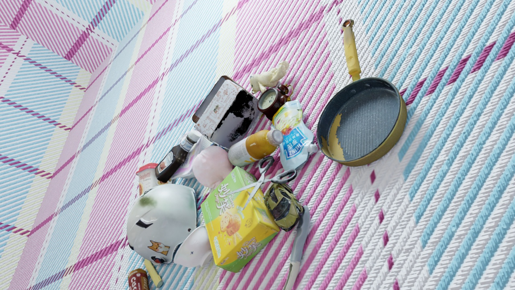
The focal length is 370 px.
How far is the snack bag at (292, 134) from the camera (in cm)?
91.5
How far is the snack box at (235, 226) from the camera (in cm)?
90.7
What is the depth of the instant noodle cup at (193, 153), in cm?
122.0
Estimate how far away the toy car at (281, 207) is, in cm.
81.8
